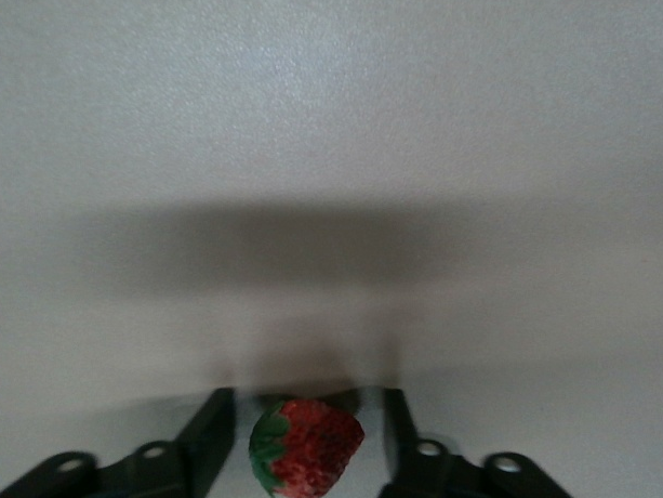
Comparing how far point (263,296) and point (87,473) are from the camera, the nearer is point (87,473).
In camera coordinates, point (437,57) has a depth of 13.0 centimeters.
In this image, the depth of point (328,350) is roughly 14.7 centimeters.
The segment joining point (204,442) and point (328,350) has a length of 4.9 centimeters.
